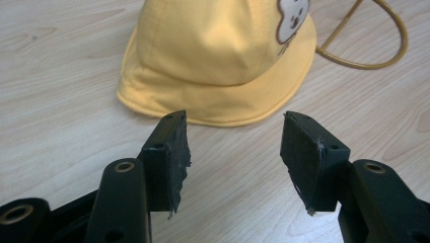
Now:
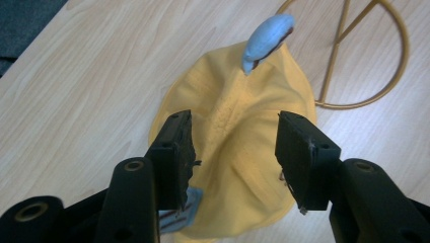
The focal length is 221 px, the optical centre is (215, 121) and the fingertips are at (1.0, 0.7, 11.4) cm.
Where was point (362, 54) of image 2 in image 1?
[366, 35]
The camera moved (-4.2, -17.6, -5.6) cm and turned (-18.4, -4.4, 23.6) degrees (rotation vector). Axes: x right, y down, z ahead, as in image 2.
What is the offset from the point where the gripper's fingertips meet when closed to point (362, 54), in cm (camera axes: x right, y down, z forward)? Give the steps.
In image 1: (366, 35)
Lens distortion: small
Corrected for the turn = (366, 35) rotated by (18.4, 4.4, -23.6) degrees = (357, -154)
Disparity in y = -154 - 54 = -208 px
Pixels from centre = -154 - 121 = -275 px
Depth = (focal length * move down - pixels from centre * move ahead) / disparity = (221 * (-17.6) - (-275) * (-5.6)) / (-208) = (-3889.6 - 1540) / (-208) = -5429.6 / (-208) = 26.1 cm
Right of the camera ~ 17.6 cm
Down from the camera ~ -8.1 cm
From the fingertips = (right, down, depth) - fingertips = (17.6, -8.1, 26.1) - (1.0, 0.7, 11.4) = (16.6, -8.8, 14.7) cm
Would closing now pinch that exact spot? no
